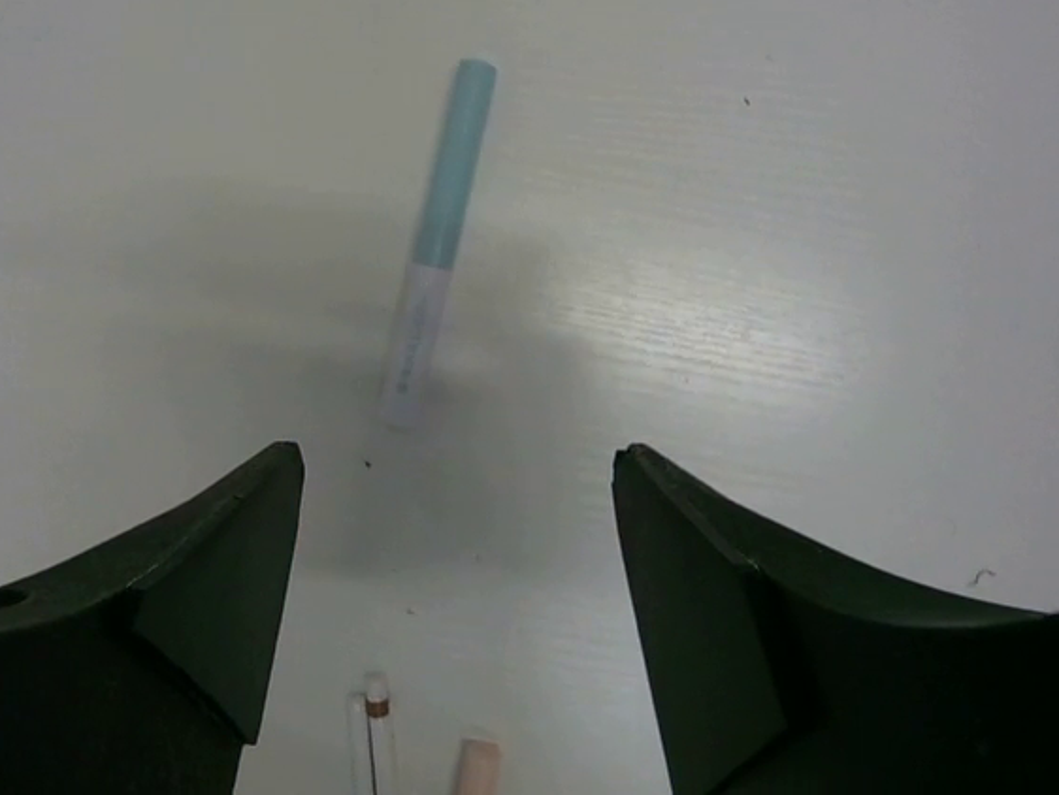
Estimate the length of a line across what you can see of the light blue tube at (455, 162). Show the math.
True size ~ 7.1 cm
Endpoints: (431, 267), (480, 61)
Size in the image = sqrt((480 - 431)**2 + (267 - 61)**2) = 212 px
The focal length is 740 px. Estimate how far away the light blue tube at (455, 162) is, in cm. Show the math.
Distance from the camera = focal length * true size / size in the image = 740 * 7.1 / 212 = 24.8 cm
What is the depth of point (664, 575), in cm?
11.5
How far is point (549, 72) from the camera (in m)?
0.25
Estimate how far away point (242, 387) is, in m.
0.26
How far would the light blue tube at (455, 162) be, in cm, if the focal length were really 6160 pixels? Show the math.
Distance from the camera = focal length * true size / size in the image = 6160 * 7.1 / 212 = 206.3 cm
